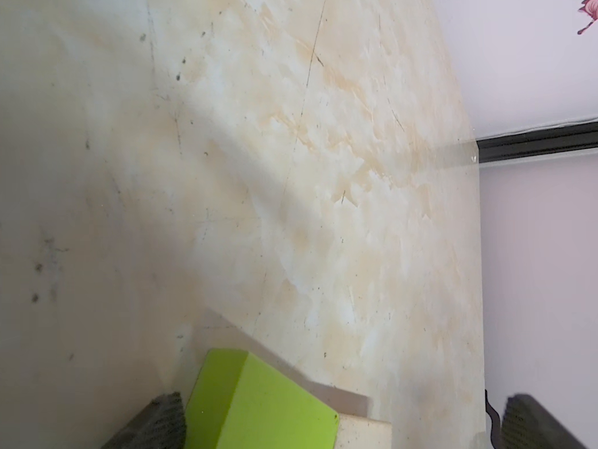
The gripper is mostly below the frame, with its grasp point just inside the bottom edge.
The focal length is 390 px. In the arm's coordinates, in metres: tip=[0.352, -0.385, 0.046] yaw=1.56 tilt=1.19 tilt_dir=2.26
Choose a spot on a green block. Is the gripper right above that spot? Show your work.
Green block: at (259, 427)
Where the gripper would land: (269, 406)
Offset right in the image ~ -0.004 m
Offset up in the image ~ -0.003 m
Image right, in the arm's axes = (cos(yaw), sin(yaw)) = (cos(1.56), sin(1.56)) = (0.011, 1.000)
Image up, in the arm's axes = (-sin(yaw), cos(yaw)) = (-1.000, 0.011)
Move = offset right * image right + offset up * image up = -0.004 * (0.011, 1.000) + (-0.003) * (-1.000, 0.011) = (0.003, -0.004) m
New position = tip + move = (0.352, -0.385) + (0.003, -0.004) = (0.355, -0.389) m
Length of the move = sqrt(0.003**2 + (-0.004)**2) = 0.005 m
Lined up (within 0.02 m)? 0.005 < 0.02, so yes
